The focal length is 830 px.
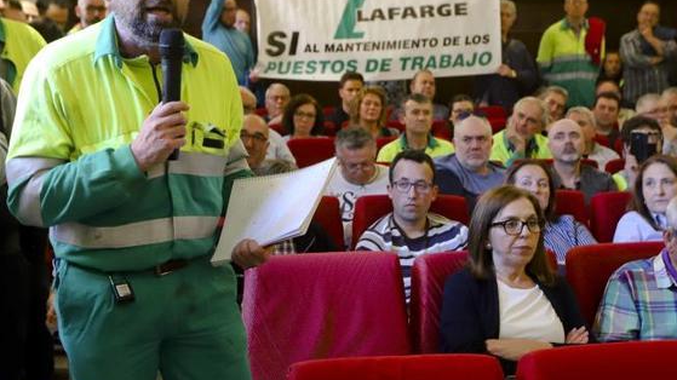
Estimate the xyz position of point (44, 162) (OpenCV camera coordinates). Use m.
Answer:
(-0.52, -0.05, 1.47)

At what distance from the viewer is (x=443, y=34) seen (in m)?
6.04

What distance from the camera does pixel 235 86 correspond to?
1.73 m

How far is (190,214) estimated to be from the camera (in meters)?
1.54

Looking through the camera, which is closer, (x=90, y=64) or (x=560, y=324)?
(x=90, y=64)

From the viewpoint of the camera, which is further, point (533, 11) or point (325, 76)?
point (533, 11)

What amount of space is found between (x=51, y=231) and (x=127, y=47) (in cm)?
38

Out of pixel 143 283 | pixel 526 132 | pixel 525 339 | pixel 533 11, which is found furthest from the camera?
pixel 533 11

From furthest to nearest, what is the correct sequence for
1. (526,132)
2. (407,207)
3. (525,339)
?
(526,132), (407,207), (525,339)

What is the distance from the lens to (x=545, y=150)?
442 centimetres

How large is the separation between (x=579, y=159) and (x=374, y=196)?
1.14 metres

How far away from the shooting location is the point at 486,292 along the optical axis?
2.27m

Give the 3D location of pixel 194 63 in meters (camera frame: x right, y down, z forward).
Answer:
(-0.28, -0.25, 1.61)

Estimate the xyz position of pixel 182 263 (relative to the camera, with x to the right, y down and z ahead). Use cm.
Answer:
(-29, 14, 156)

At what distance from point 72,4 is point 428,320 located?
24.2 feet

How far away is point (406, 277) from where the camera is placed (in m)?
2.86

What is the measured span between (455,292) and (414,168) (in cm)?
74

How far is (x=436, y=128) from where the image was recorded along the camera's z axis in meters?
5.71

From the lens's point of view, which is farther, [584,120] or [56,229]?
[584,120]

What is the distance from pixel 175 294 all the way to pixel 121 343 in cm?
13

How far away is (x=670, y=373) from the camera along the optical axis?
65.0 inches

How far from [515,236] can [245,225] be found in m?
0.94

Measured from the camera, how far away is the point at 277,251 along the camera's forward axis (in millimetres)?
3059
